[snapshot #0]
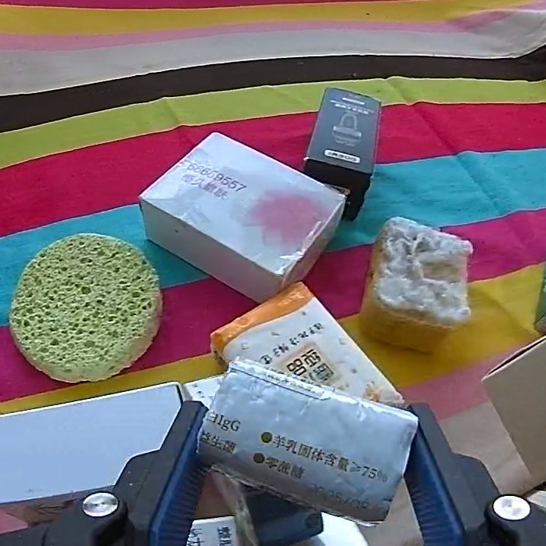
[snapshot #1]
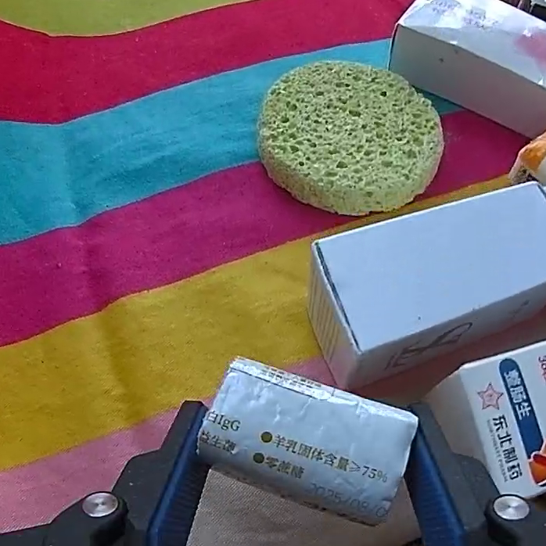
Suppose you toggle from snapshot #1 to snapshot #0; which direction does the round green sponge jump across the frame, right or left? Left
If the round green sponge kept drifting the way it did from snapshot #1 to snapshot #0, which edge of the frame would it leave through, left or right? Left
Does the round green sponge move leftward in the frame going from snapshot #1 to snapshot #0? Yes
